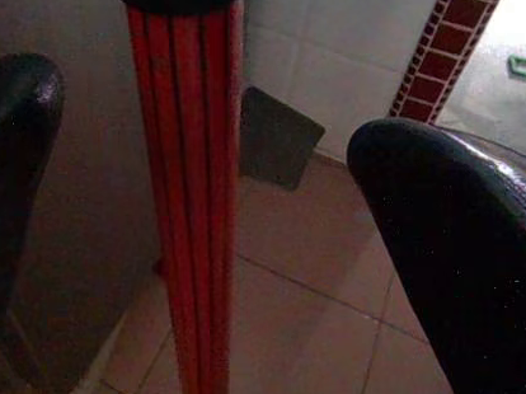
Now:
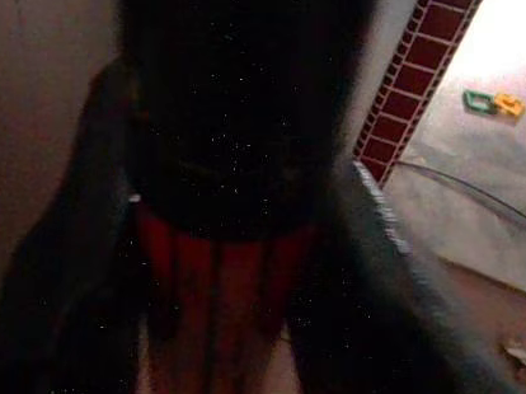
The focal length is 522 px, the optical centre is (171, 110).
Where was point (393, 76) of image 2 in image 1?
[430, 36]
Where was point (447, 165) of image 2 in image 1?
[489, 131]
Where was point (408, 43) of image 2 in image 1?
[445, 2]
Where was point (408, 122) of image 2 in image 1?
[445, 82]
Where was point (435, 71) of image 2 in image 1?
[473, 30]
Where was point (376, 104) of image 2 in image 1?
[413, 65]
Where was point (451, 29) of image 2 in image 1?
out of view
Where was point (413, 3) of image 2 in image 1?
out of view
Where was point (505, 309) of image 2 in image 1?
out of view
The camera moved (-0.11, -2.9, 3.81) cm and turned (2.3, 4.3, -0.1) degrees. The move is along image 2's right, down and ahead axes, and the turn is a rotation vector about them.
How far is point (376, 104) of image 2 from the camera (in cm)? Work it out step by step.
In image 1: (413, 65)
Lens distortion: small
Corrected for the turn = (413, 65) rotated by (-2.3, -4.3, 0.1) degrees = (366, 87)
Parallax in y = 87 − 104 = -17 px
Pixels from centre = 87 − 110 = -23 px
Depth = (focal length × move down − pixels from centre × move ahead) / parallax = (522 × (-2.9) − (-23) × 3.81) / (-17) = (-1513.8 − (-87.63)) / (-17) = -1426.17 / (-17) = 83.9 cm
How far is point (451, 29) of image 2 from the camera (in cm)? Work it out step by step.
In image 1: out of view, so can't triangulate
Estimated depth ≈ 70.4 cm
